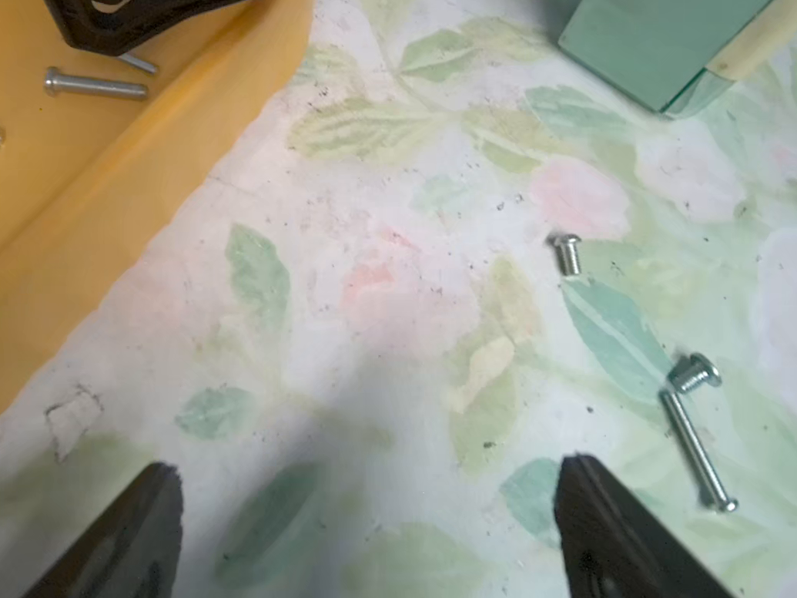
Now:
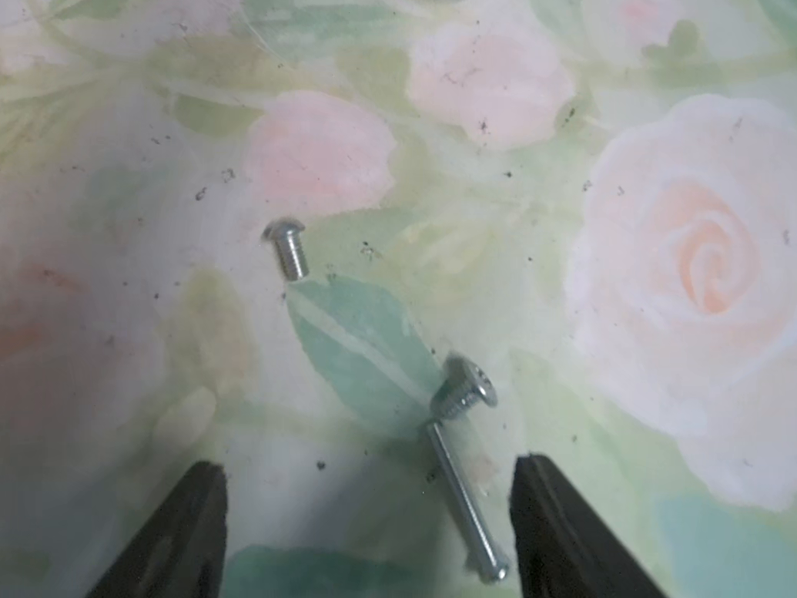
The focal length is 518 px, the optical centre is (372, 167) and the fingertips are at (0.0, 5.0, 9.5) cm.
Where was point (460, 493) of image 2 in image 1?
[695, 446]
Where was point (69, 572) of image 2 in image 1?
[409, 449]
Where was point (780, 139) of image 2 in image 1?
out of view
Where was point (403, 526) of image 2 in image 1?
[650, 465]
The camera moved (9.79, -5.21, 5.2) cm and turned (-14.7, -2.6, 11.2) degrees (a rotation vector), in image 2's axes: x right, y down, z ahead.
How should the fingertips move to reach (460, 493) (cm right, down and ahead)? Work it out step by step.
In image 1: (695, 446)
Lens distortion: small
Corrected for the turn = (695, 446) rotated by (14.7, 2.6, -11.2) degrees = (734, 235)
Disparity in x = 734 - 460 = 274 px
Pixels from centre = 734 - 372 = 362 px
Depth = (focal length · move right - pixels from centre · move ahead) / disparity = (518 · 9.79 - 362 · 5.2) / 274 = (5071.22 - 1882.4) / 274 = 3188.82 / 274 = 11.6 cm
Right of the camera ≈ 2.0 cm
Down from the camera ≈ 6.8 cm
From the fingertips = (right, down, depth) - fingertips = (2.0, 6.8, 11.6) - (0.0, 5.0, 9.5) = (2.0, 1.8, 2.1) cm
Between the fingers? no
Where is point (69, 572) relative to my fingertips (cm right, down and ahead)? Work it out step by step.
In image 1: (409, 449)
Lens distortion: small
Corrected for the turn = (409, 449) rotated by (14.7, 2.6, -11.2) degrees = (465, 284)
Disparity in x = 465 - 69 = 396 px
Pixels from centre = 465 - 372 = 93 px
Depth = (focal length · move right - pixels from centre · move ahead) / disparity = (518 · 9.79 - 93 · 5.2) / 396 = (5071.22 - 483.6) / 396 = 4587.62 / 396 = 11.6 cm
Right of the camera ≈ -6.8 cm
Down from the camera ≈ 8.5 cm
From the fingertips = (right, down, depth) - fingertips = (-6.8, 8.5, 11.6) - (0.0, 5.0, 9.5) = (-6.8, 3.5, 2.1) cm
Between the fingers? no
